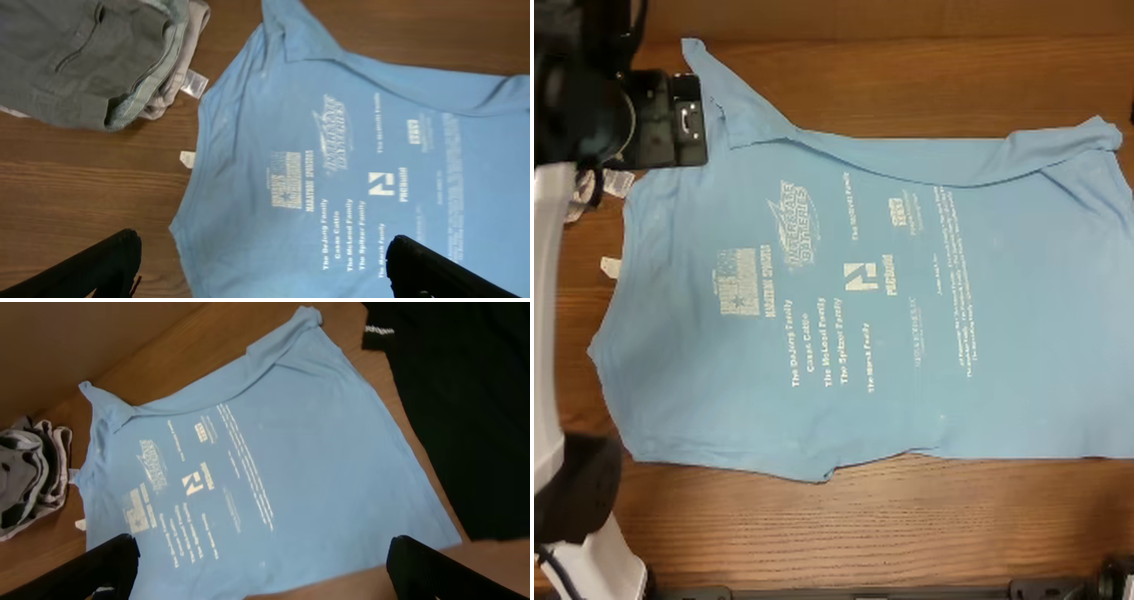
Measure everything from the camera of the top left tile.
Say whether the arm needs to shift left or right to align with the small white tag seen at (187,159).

left

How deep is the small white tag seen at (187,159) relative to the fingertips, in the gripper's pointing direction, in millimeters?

316

